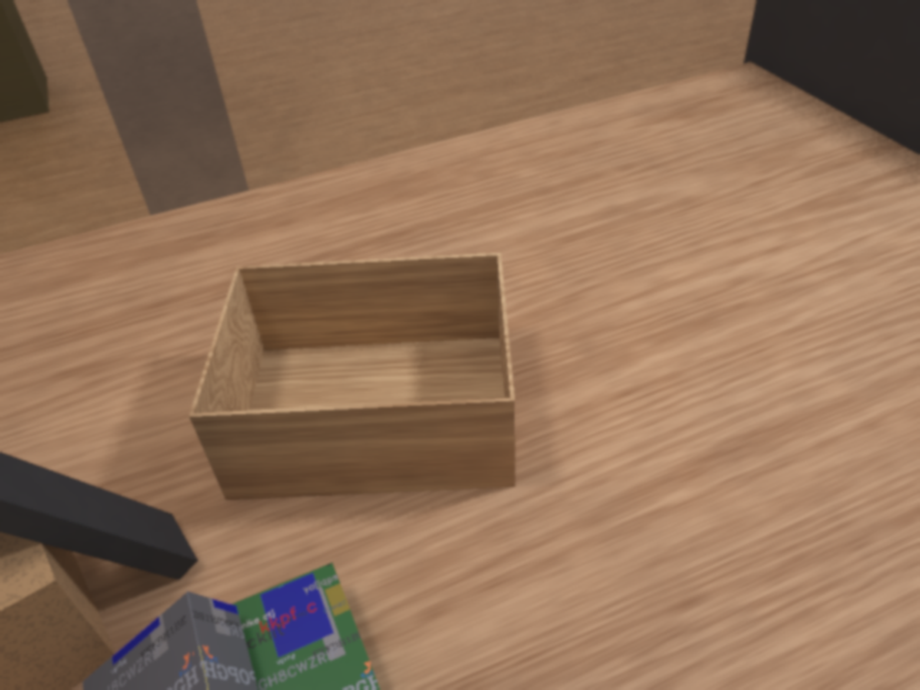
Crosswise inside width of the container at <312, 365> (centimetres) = 13
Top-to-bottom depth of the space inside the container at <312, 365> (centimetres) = 8
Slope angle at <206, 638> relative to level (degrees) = 59
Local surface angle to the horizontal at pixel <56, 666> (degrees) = 90
